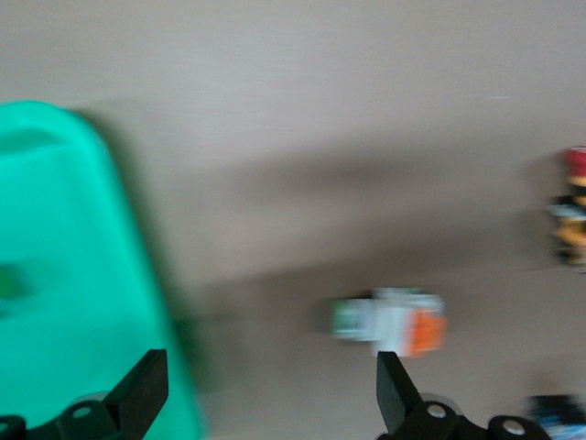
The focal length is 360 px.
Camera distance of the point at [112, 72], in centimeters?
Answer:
21.5 centimeters.
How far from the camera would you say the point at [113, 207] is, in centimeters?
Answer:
I'd estimate 21.1 centimeters.
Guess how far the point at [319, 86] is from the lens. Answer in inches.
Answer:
The camera is 8.5 inches from the point at [319, 86].
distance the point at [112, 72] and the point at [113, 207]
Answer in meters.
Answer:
About 0.083 meters apart.
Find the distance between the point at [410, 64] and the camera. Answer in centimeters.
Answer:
21.2 centimeters from the camera.
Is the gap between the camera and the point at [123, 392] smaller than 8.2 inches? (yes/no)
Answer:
Yes.
